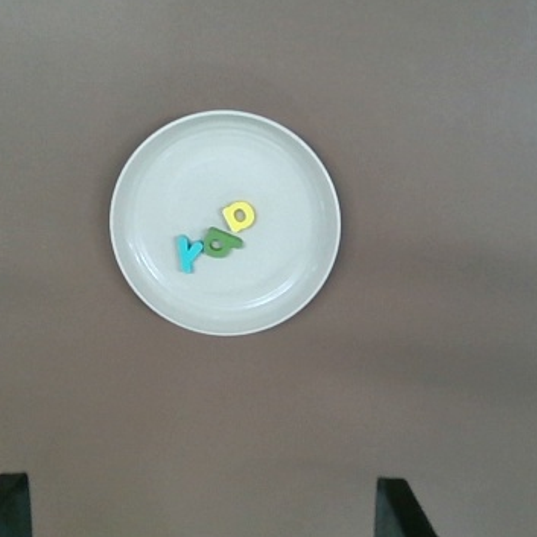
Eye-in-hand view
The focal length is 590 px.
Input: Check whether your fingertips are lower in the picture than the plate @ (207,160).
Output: yes
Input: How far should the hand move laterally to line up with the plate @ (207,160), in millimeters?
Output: left 20 millimeters
